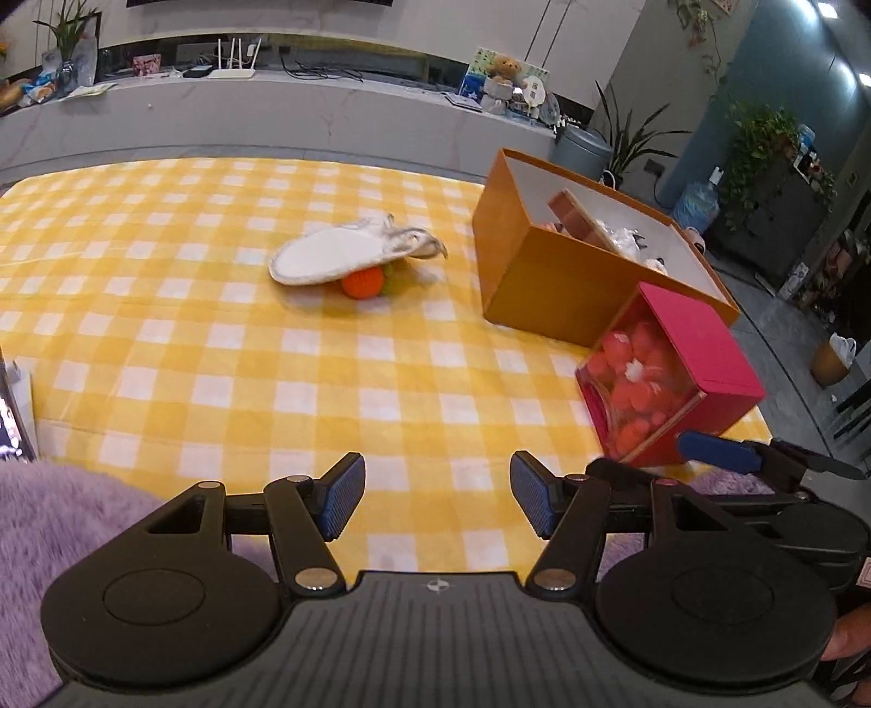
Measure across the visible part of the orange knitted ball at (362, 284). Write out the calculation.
Actual span ≈ 3.8 cm
Edge pixels: (342, 290), (384, 279)
Apparent span = √((384 − 342)² + (290 − 279)²) = 43 px
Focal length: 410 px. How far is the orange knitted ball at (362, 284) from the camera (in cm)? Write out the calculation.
Depth = focal length × actual span / apparent span = 410 × 3.8 / 43 = 36.2 cm
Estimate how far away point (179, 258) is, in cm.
32.4
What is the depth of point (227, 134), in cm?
130.5
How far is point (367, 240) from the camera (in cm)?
37.2
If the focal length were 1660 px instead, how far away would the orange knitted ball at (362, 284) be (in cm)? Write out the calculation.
Depth = focal length × actual span / apparent span = 1660 × 3.8 / 43 = 146.7 cm
